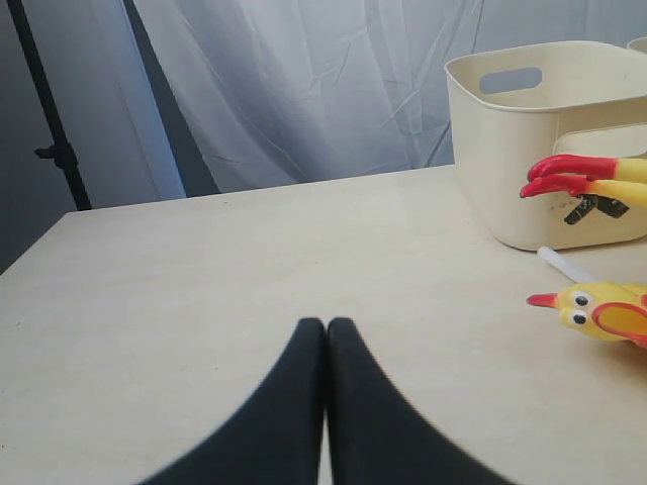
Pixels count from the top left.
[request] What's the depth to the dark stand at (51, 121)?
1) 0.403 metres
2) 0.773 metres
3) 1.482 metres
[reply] 2
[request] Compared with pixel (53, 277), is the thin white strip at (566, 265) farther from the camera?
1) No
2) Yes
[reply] 1
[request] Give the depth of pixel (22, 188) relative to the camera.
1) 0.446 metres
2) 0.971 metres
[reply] 2
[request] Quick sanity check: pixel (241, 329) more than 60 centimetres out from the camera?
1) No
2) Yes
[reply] 1
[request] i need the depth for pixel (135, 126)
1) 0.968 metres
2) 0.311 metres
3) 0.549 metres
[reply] 1
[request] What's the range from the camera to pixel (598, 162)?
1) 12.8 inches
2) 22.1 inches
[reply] 1
